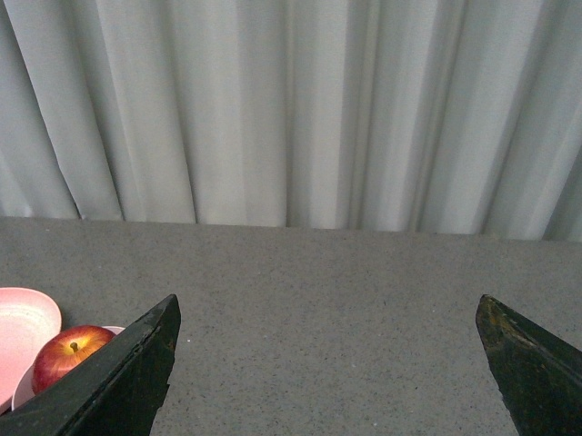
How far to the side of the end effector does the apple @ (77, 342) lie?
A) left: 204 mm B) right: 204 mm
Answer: A
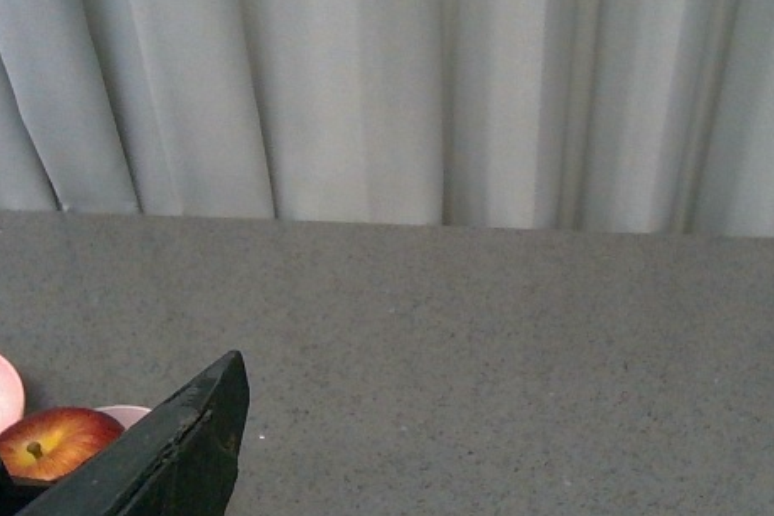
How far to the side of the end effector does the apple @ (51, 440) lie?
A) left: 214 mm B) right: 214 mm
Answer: A
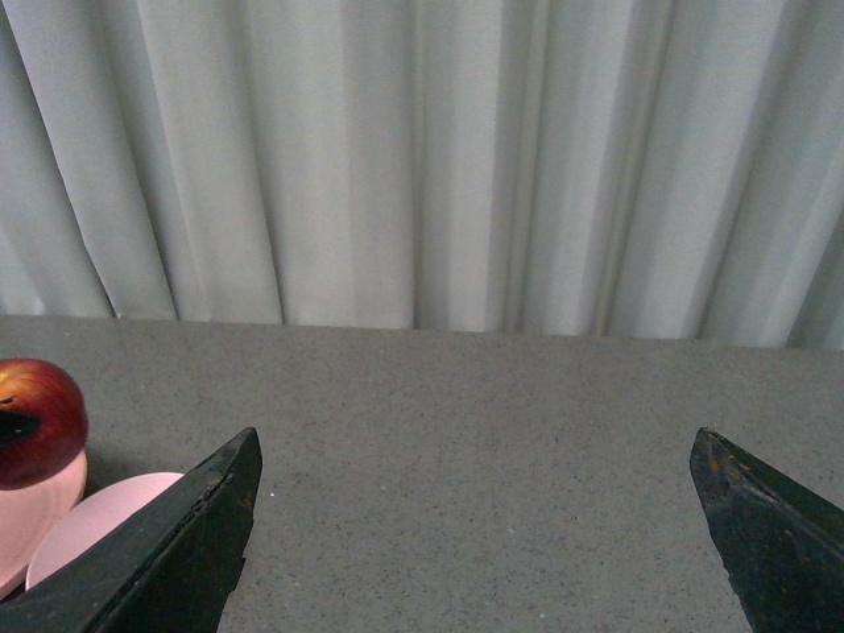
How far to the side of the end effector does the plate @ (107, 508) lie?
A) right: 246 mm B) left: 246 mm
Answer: B
